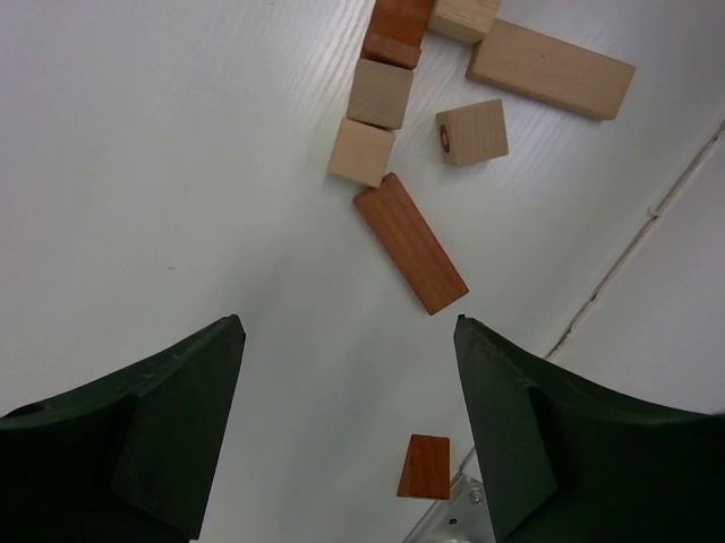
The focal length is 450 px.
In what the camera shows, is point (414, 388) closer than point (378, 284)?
No

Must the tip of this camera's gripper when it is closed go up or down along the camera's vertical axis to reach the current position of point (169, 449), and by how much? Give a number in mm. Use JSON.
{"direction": "down", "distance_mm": 20}

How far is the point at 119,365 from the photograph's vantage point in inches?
11.70

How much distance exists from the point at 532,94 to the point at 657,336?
0.629ft

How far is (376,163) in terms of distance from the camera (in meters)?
0.239

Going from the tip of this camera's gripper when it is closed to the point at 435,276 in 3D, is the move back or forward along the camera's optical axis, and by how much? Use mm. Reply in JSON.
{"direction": "forward", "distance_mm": 127}

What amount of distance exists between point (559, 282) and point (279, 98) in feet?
0.698

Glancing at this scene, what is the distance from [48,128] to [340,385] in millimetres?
238

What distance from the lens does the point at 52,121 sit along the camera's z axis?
0.821 ft

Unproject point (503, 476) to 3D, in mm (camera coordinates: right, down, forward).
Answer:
(31, 46, 99)

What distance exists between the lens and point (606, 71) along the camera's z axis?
245 mm

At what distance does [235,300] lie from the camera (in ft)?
0.945

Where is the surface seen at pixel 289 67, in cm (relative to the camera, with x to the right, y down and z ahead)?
(-4.4, -11.6, 24.9)

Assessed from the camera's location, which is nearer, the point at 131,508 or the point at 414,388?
the point at 131,508

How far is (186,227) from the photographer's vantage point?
0.894 ft

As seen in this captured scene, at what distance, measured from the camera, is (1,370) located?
293 millimetres

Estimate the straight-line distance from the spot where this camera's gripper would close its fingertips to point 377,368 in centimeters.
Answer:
16.7

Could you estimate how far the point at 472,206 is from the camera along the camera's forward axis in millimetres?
279

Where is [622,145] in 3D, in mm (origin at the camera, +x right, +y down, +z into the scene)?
(158, -78, 272)

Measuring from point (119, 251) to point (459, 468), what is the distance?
285 mm

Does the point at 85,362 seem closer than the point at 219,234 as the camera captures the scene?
No

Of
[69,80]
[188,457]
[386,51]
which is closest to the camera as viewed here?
[188,457]

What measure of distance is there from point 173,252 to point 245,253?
0.145 ft

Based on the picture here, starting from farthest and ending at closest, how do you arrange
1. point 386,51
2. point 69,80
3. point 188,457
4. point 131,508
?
1. point 69,80
2. point 386,51
3. point 188,457
4. point 131,508

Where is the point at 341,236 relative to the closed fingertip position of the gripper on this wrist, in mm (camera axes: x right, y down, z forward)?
(-9, -41, 130)

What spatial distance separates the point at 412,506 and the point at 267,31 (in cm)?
34.6

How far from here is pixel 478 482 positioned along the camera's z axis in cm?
33.4
